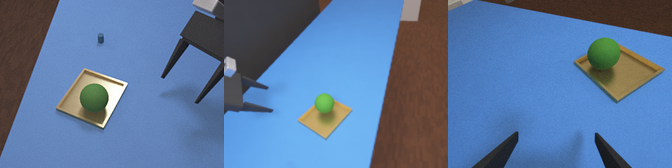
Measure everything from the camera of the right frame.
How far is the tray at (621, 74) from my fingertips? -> Around 7.6 in.
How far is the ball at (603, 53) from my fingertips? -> Around 6.7 in.
